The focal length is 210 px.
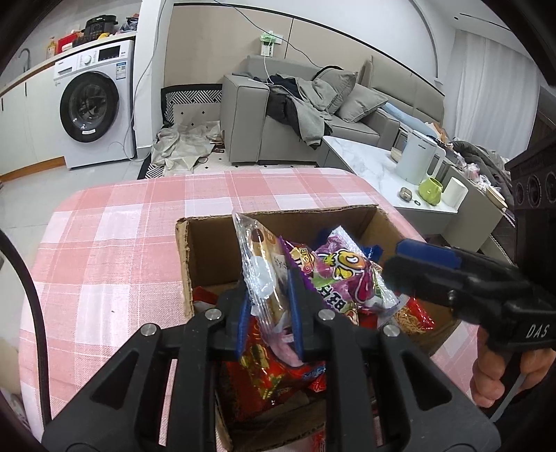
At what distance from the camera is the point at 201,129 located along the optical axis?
1.980 meters

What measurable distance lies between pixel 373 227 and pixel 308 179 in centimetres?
31.5

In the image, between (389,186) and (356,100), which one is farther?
(356,100)

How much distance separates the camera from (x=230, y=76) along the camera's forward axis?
160.4 centimetres

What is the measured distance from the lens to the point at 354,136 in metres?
1.655

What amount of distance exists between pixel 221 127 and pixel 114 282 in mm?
1923

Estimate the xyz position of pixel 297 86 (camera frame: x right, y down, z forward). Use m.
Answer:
(0.218, -1.137, 1.584)

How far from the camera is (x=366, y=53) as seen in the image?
1813 millimetres

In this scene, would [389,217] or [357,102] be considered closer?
[389,217]

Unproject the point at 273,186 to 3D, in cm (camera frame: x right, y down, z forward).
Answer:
(0.4, -7.6, 49.2)

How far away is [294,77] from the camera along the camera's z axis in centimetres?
165.2

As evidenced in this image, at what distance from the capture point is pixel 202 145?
1.793 m

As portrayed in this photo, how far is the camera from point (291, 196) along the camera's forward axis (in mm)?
472

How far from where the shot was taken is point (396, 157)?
1178 millimetres

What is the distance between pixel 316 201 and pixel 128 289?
0.406 m

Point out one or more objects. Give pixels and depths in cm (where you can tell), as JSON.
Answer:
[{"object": "cardboard box", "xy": [368, 216], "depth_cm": 26.0}, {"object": "clear packet", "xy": [259, 268]}]

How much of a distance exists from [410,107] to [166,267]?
3.375m

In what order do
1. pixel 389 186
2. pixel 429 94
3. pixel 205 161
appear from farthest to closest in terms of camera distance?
1. pixel 429 94
2. pixel 205 161
3. pixel 389 186
